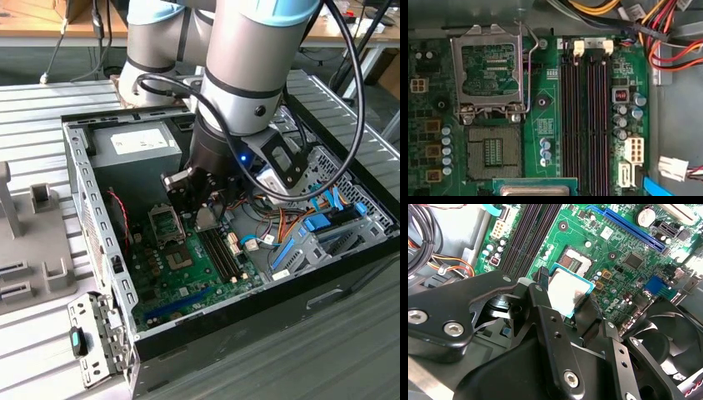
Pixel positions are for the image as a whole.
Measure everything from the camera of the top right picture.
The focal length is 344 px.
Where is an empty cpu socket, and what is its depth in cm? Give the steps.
Position in the image: (494, 152)
Edges: (468, 154), (520, 152)
Apparent size = sqrt((520 - 468)**2 + (154 - 152)**2) = 52 px
Real size ~ 3.8 cm
Depth = focal length * real size / apparent size = 344 * 3.8 / 52 = 25.1 cm
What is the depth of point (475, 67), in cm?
24.9
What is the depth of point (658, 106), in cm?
27.1
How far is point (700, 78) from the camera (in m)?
0.271
